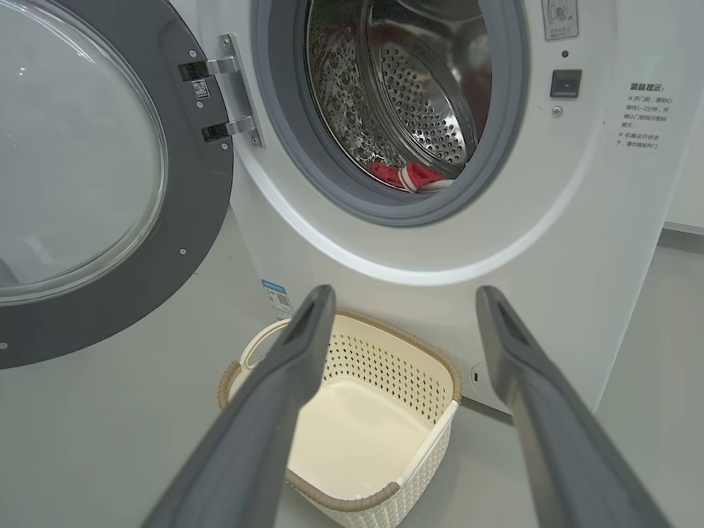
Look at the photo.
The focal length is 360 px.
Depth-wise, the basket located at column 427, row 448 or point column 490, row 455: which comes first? The basket located at column 427, row 448.
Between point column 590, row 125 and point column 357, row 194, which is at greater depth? Point column 357, row 194.
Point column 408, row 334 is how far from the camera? 0.529 metres.
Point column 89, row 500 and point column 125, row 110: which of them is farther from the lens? Point column 89, row 500.
